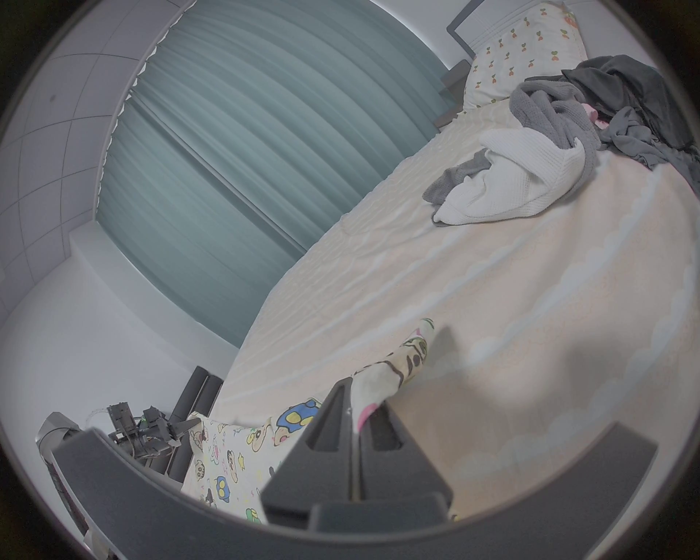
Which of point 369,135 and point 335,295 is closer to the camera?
point 335,295

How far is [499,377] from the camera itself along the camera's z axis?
0.313ft

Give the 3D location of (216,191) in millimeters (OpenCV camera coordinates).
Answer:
(-1018, -677, 1174)

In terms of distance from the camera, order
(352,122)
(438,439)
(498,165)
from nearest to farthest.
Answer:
(438,439)
(498,165)
(352,122)

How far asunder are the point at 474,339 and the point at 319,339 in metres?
0.254

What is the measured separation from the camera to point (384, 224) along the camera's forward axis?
1.476 feet

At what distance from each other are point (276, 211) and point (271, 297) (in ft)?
2.103

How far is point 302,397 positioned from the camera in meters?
0.245

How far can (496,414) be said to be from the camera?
0.268 feet

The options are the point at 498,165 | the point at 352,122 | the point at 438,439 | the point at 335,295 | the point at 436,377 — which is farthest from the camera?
the point at 352,122

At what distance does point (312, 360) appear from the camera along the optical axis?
0.961 ft

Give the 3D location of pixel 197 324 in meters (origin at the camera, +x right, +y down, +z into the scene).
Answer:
(-1.821, 0.532, 1.847)

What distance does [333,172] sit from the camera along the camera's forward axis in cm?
115.2

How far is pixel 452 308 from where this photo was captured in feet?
0.534

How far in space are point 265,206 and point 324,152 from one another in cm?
57.2

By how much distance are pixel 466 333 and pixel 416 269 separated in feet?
0.402

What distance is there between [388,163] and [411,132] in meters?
0.279

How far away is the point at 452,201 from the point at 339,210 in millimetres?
1150

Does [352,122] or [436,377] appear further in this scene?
[352,122]

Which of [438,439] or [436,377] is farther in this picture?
[436,377]

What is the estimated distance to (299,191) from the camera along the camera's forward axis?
1.216 meters

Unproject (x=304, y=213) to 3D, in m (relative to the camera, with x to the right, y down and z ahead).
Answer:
(-0.319, -0.482, 1.293)

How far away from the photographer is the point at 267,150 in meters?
1.057
